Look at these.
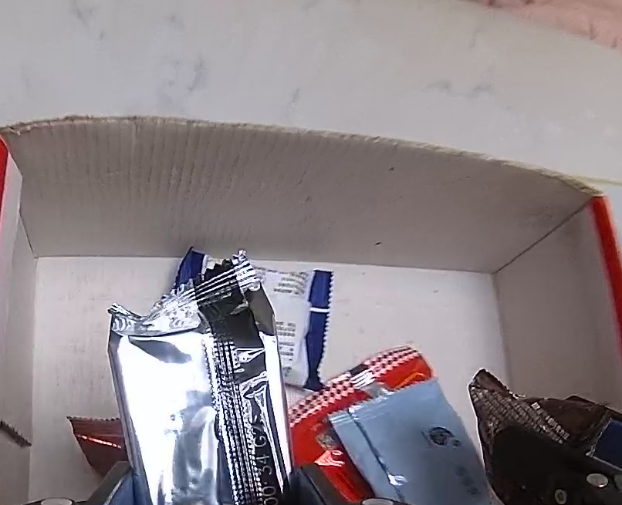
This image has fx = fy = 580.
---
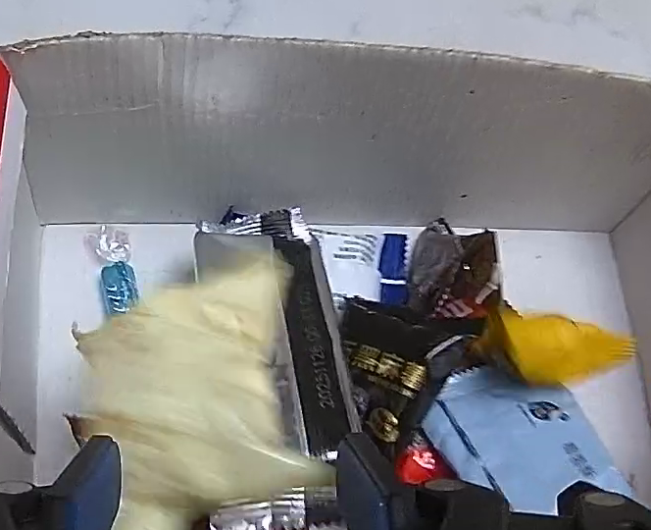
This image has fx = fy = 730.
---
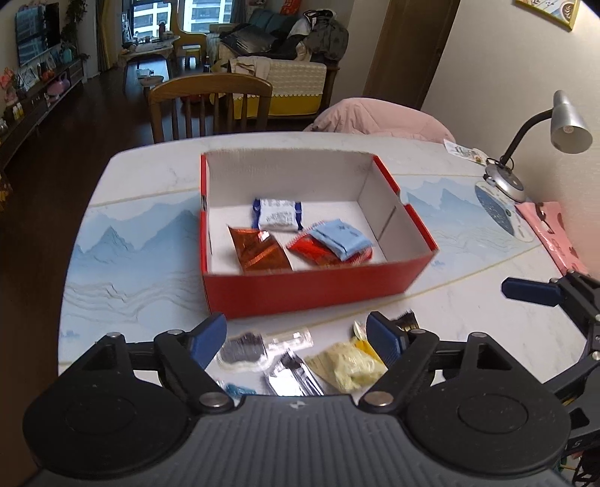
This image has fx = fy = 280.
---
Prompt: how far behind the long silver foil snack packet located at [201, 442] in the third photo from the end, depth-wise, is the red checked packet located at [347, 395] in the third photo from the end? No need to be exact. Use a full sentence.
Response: The red checked packet located at [347, 395] in the third photo from the end is more remote from the camera than the long silver foil snack packet located at [201, 442] in the third photo from the end by 0.15m.

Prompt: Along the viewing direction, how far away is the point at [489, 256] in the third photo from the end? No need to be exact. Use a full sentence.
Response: Measured from the camera, the point at [489, 256] in the third photo from the end is 0.33m away.

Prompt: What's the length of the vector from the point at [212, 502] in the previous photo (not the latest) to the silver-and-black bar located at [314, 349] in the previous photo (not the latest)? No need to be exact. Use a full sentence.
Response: The distance separating the point at [212, 502] in the previous photo (not the latest) and the silver-and-black bar located at [314, 349] in the previous photo (not the latest) is roughly 0.06m.

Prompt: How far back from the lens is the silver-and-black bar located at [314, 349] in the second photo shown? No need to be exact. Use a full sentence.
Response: The range from the camera to the silver-and-black bar located at [314, 349] in the second photo shown is 0.24m.

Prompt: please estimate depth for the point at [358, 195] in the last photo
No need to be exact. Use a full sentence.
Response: In camera coordinates, the point at [358, 195] in the last photo has a depth of 0.51m.

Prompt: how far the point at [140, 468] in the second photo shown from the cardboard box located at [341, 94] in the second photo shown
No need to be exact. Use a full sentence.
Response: In the real scene, the point at [140, 468] in the second photo shown and the cardboard box located at [341, 94] in the second photo shown are separated by 0.14m, point to point.

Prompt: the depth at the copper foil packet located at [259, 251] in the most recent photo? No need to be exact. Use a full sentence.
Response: Relative to the camera, the copper foil packet located at [259, 251] in the most recent photo sits at a depth of 0.35m.

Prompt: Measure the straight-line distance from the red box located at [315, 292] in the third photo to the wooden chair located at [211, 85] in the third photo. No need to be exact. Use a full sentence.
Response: The distance separating the red box located at [315, 292] in the third photo and the wooden chair located at [211, 85] in the third photo is roughly 0.88m.

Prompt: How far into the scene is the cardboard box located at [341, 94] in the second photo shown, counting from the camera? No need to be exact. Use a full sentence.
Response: Measured from the camera, the cardboard box located at [341, 94] in the second photo shown is 0.25m away.

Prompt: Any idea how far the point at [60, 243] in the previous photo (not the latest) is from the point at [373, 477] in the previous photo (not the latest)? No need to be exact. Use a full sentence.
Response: The Euclidean distance from the point at [60, 243] in the previous photo (not the latest) to the point at [373, 477] in the previous photo (not the latest) measures 0.21m.

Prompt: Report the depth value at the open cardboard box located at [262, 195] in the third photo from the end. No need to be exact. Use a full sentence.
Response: From the lens, the open cardboard box located at [262, 195] in the third photo from the end is about 0.26m away.

